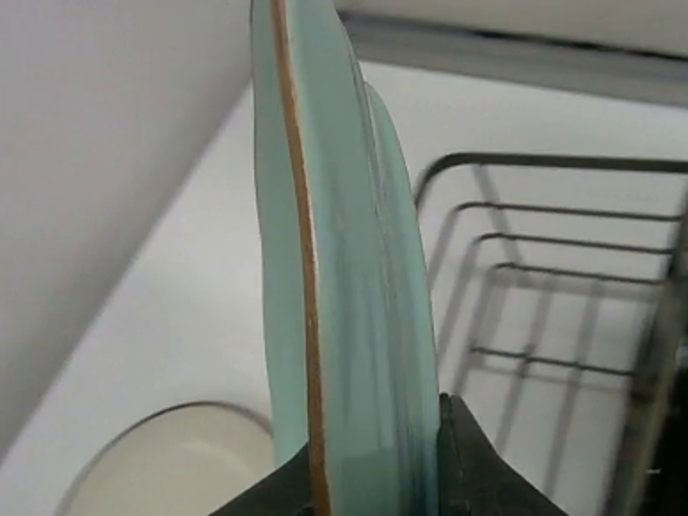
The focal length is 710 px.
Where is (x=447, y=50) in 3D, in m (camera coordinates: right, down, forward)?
(0.090, -0.177, 0.616)

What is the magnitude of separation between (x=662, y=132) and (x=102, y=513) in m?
0.479

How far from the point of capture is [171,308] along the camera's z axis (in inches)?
23.34

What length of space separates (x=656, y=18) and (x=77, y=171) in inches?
18.92

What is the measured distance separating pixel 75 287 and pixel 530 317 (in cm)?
41.8

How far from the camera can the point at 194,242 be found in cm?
62.2

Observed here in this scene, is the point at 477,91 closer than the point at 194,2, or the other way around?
the point at 477,91

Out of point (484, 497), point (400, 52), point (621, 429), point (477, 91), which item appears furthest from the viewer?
point (400, 52)

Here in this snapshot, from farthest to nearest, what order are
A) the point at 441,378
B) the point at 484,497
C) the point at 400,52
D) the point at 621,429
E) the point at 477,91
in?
1. the point at 400,52
2. the point at 477,91
3. the point at 441,378
4. the point at 621,429
5. the point at 484,497

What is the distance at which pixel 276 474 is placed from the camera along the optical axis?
10.2 centimetres

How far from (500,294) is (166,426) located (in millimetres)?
256

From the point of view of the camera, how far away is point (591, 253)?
1.503 feet

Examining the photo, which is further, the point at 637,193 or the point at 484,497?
the point at 637,193

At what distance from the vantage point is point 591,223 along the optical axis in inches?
18.51

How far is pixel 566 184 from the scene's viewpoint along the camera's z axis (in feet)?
1.621

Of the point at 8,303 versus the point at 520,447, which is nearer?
the point at 520,447

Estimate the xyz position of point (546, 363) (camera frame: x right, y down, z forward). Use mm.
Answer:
(128, 67, 430)

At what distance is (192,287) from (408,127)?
220 millimetres

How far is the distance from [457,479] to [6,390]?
627 millimetres

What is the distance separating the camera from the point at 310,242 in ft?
0.335

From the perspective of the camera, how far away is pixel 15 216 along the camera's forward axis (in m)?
0.605

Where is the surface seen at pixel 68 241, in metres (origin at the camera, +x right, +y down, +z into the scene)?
(-0.237, -0.013, 0.644)

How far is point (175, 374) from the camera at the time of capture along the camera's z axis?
555mm
